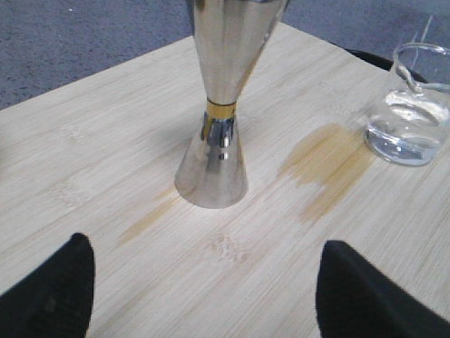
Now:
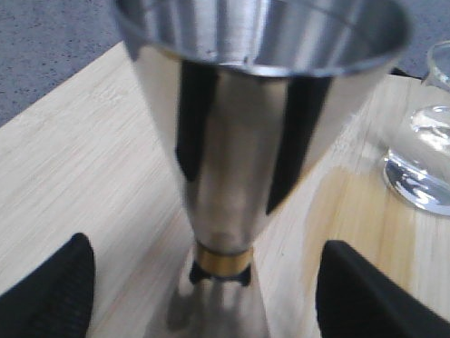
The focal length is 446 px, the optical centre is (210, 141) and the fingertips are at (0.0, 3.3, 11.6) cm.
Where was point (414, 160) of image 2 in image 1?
[385, 124]
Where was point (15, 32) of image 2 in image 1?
[147, 13]
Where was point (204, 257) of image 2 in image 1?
[210, 107]
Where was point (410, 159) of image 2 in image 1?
[383, 123]
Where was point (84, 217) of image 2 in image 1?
[162, 113]
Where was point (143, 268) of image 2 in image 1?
[186, 143]
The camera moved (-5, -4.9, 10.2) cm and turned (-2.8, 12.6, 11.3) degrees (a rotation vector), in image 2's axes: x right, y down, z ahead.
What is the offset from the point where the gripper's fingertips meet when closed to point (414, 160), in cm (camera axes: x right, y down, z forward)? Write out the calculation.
Match in image 1: (385, 124)
Lens distortion: small
Corrected for the turn = (385, 124) rotated by (2.8, -12.6, -11.3) degrees = (272, 81)
Disparity in x = 272 − 414 = -142 px
Pixels from centre = 272 − 210 = 62 px
Depth = (focal length × move right − pixels from centre × move ahead) ÷ disparity = (446 × (-5) − 62 × 10.2) ÷ (-142) = (-2230 − 632.4) ÷ (-142) = -2862.4 ÷ (-142) = 20.2 cm
Right of the camera = (x − centre x) × depth ÷ focal length = (414 − 210) × 20.2 ÷ 446 = 9.2 cm
Down from the camera = (y − centre y) × depth ÷ focal length = (160 − 141) × 20.2 ÷ 446 = 0.9 cm
Offset = (right, down, depth) − fingertips = (9.2, 0.9, 20.2) − (0.0, 3.3, 11.6) = (9.2, -2.4, 8.6) cm
Would the fingertips close on that exact spot? no
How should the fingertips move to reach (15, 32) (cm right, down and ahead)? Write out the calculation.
Match in image 1: (147, 13)
Lens distortion: small
Corrected for the turn = (147, 13) rotated by (2.8, -12.6, -11.3) degrees = (12, 6)
Disparity in y = 6 − 32 = -26 px
Pixels from centre = 6 − 141 = -135 px
Depth = (focal length × move down − pixels from centre × move ahead) ÷ disparity = (446 × (-4.9) − (-135) × 10.2) ÷ (-26) = (-2185.4 − (-1377)) ÷ (-26) = -808.4 ÷ (-26) = 31.1 cm
Right of the camera ≈ -13.4 cm
Down from the camera ≈ -7.6 cm
Offset = (right, down, depth) − fingertips = (-13.4, -7.6, 31.1) − (0.0, 3.3, 11.6) = (-13.4, -10.9, 19.5) cm
Would the fingertips close on that exact spot? no
